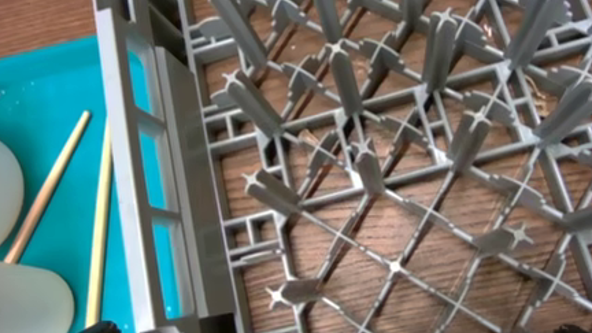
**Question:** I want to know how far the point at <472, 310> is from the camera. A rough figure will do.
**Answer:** 25 centimeters

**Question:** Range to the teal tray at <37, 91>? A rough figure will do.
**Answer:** 36 centimeters

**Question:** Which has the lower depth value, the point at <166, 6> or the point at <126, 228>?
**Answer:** The point at <126, 228>

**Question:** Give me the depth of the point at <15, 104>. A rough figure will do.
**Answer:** 36 centimeters

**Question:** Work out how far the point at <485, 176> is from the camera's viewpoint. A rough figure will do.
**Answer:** 26 centimeters

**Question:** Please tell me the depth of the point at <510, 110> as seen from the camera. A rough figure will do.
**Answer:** 25 centimeters

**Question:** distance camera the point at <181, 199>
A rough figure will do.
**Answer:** 25 centimeters

